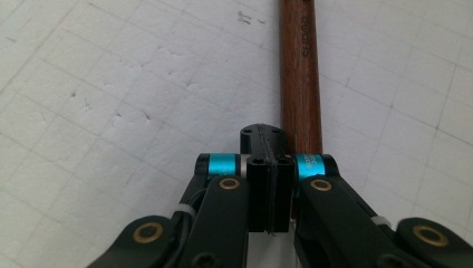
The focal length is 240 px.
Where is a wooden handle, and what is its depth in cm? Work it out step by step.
Pixel: (301, 125)
Endpoints: (280, 78), (317, 76)
Span in the image = sqrt((317 - 280)**2 + (78 - 76)**2) = 37 px
Real span ~ 1.5 cm
Depth = focal length * real span / span in the image = 240 * 1.5 / 37 = 9.7 cm
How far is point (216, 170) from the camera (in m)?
0.075
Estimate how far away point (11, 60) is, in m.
0.121
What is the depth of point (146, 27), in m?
0.128
